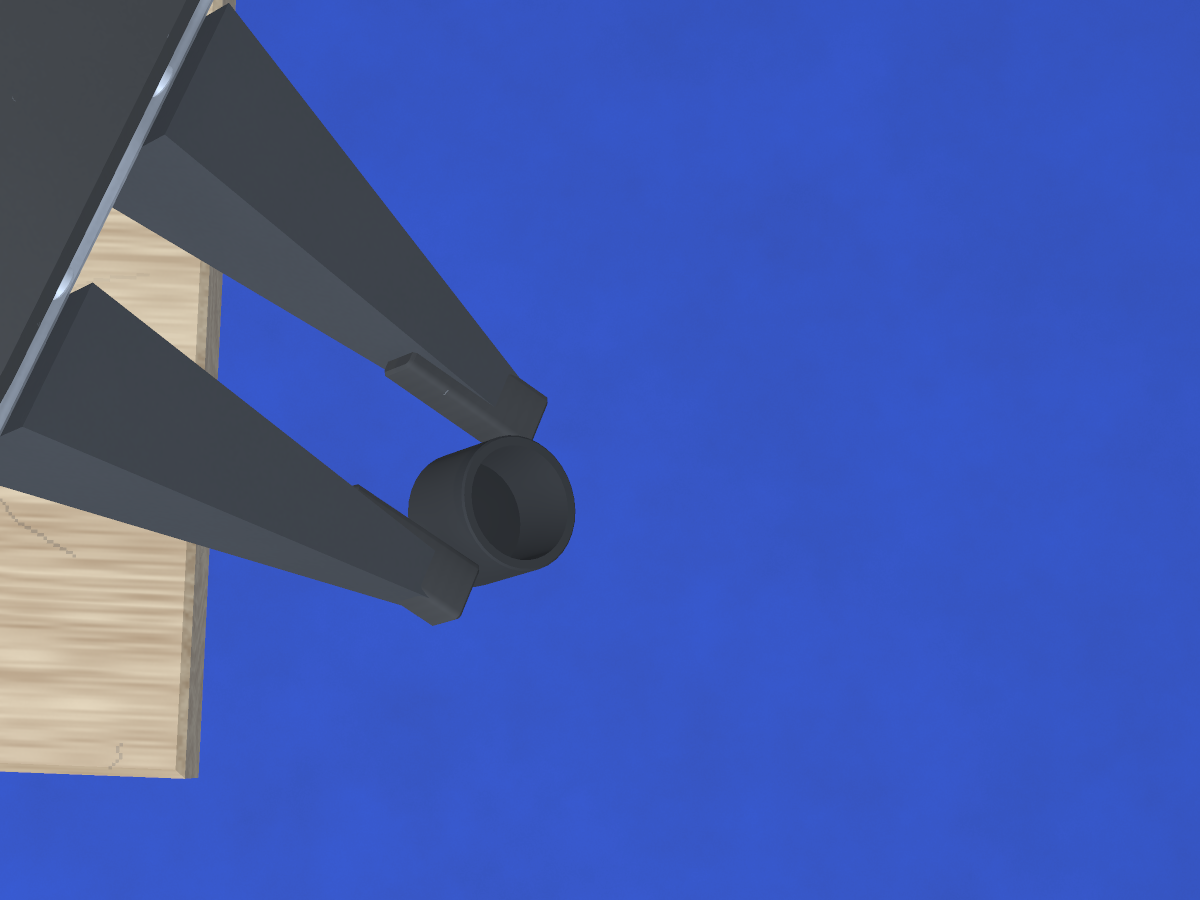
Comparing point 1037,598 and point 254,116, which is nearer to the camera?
point 254,116

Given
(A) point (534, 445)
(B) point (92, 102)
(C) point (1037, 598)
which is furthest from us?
(C) point (1037, 598)

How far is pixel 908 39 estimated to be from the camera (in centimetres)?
177.1

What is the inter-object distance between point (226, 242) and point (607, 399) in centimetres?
125.4

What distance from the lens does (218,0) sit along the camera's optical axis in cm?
82.7

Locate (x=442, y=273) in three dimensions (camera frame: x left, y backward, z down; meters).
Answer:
(0.078, -1.763, -0.088)

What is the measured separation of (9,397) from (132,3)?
0.182 ft

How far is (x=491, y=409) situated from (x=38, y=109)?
9.0cm

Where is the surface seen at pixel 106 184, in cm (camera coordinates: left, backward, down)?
(6.5, -47.0, -3.5)

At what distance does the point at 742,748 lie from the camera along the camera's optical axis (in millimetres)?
1743

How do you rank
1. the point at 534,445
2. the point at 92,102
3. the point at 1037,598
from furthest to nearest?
the point at 1037,598
the point at 534,445
the point at 92,102

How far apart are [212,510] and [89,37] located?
0.218 ft

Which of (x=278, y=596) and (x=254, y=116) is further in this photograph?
(x=278, y=596)

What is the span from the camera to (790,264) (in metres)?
1.76

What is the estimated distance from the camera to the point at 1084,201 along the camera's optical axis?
5.787 feet

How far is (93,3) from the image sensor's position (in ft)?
1.55

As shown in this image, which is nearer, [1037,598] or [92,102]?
[92,102]

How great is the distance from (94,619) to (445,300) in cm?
31.8

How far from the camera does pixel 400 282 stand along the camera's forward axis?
0.51 metres

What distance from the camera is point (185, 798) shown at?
1743 mm

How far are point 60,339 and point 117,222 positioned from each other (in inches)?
13.97

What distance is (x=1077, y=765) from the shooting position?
1741mm

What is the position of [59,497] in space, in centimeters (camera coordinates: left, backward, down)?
(7.5, -48.9, 0.7)
